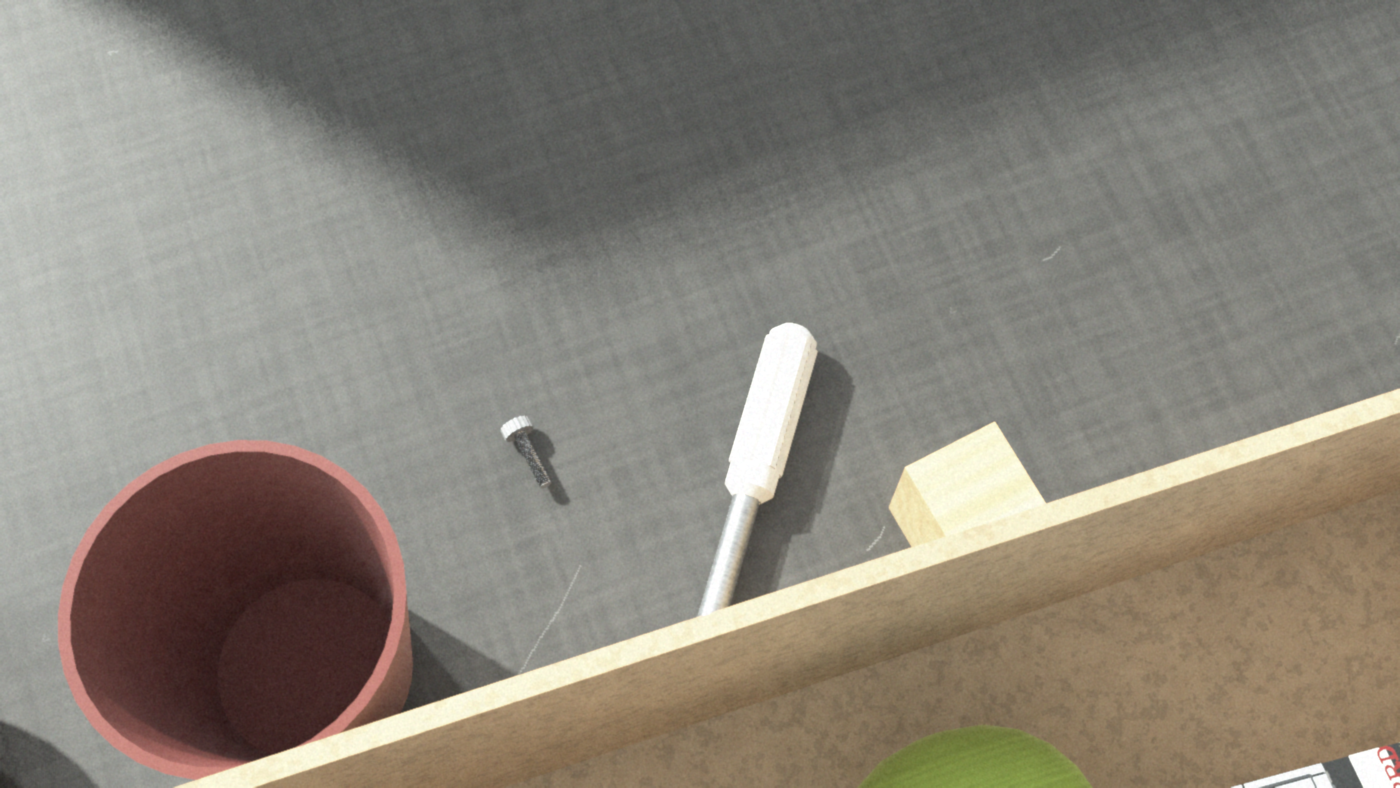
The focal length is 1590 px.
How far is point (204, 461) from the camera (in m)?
0.406
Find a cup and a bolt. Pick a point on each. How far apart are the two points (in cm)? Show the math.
Cup: pixel (235, 610), depth ≈ 47.1 cm
Bolt: pixel (519, 435), depth ≈ 49.2 cm
Difference across the image ≈ 9.6 cm
Depth difference = 49.2 - 47.1 = 2.1 cm
Total distance = √(difference across the image² + depth difference²) = √(9.6² + 2.1²) = 9.8 cm
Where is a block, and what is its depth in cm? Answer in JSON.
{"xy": [962, 488], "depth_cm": 45.1}
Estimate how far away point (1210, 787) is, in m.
0.459
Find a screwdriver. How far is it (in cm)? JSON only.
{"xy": [760, 450], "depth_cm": 48.1}
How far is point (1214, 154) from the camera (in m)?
0.535
